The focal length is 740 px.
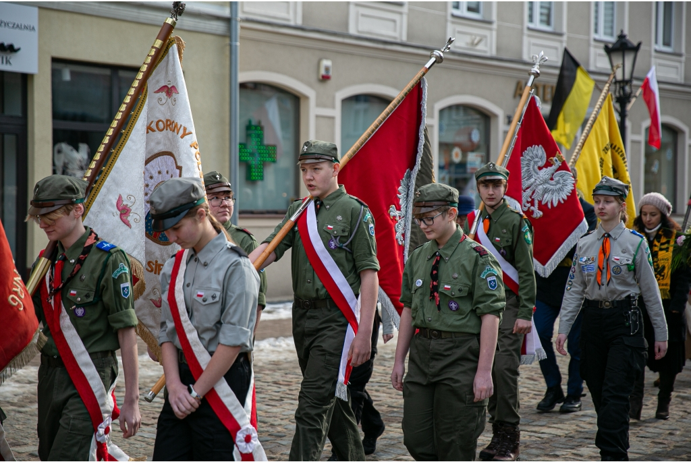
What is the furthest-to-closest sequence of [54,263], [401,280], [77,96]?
[77,96] → [401,280] → [54,263]

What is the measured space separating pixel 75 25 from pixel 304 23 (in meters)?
4.16

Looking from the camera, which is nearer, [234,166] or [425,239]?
[425,239]

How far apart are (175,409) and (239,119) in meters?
10.5

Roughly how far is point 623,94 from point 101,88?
8352 mm

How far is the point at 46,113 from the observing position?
10641 millimetres

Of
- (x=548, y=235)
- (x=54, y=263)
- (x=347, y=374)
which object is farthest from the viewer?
(x=548, y=235)

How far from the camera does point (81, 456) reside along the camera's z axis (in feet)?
11.3

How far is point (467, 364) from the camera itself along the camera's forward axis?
13.3 ft

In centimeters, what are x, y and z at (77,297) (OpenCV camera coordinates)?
(-130, 32, 356)

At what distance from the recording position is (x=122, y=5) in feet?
36.7

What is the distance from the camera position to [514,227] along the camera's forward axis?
19.2ft

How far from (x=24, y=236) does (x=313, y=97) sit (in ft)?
18.4

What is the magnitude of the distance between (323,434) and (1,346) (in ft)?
6.05

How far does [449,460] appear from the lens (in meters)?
3.98

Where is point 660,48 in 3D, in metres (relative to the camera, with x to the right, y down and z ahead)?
(8.82, -5.09, 20.56)

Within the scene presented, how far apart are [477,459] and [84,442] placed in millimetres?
2977

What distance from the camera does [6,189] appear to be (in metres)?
10.7

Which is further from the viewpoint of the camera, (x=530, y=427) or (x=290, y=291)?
(x=290, y=291)

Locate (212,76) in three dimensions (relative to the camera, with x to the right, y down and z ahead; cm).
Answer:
(-222, -258, 1229)

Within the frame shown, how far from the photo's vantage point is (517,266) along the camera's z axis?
5852 mm

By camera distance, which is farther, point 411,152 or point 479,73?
point 479,73

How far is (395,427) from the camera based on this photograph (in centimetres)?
613
